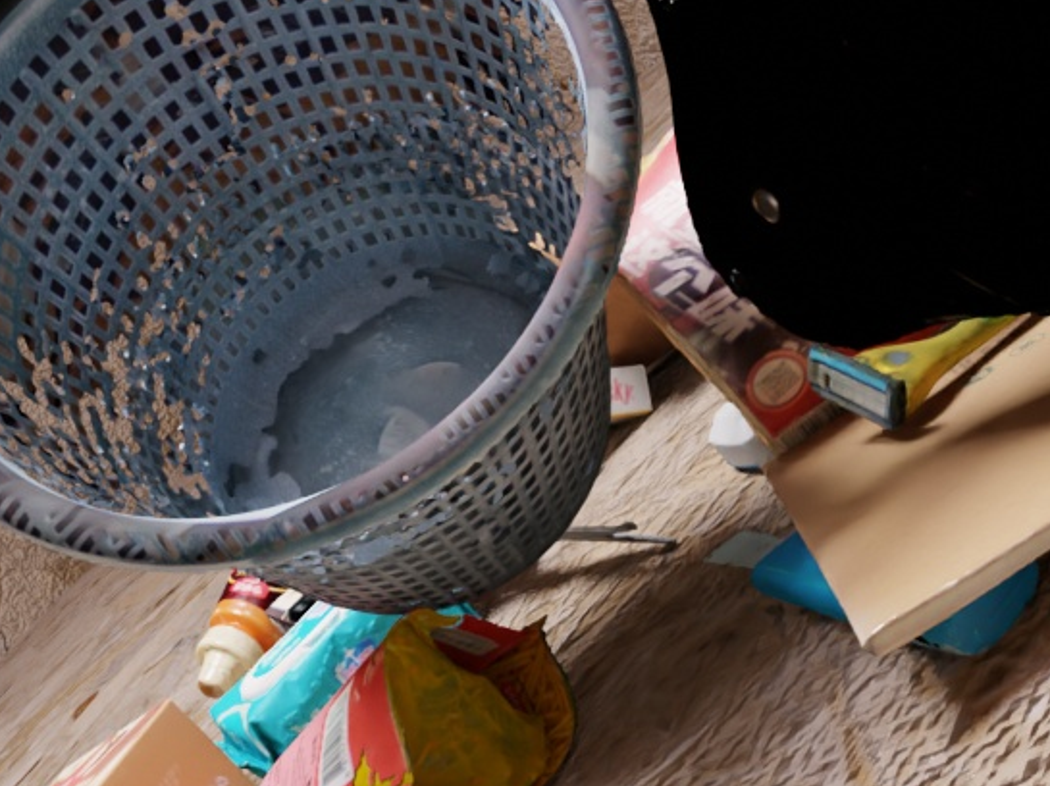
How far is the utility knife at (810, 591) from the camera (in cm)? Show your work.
Opposite edges: (709, 561), (1029, 603)
Physical span across the view: about 9.6 cm
Span in pixels = sqrt((1029 - 709)^2 + (603 - 561)^2) = 323 px
Focal length: about 1770 px
Distance = focal length * physical span / span in pixels = 1770 * 9.6 / 323 = 52.6 cm
